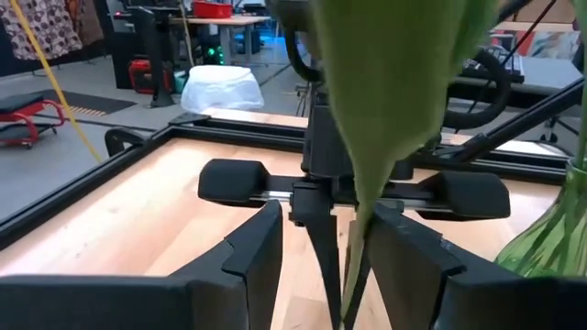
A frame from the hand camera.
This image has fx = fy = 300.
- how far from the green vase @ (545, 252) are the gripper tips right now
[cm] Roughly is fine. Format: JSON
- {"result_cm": 25}
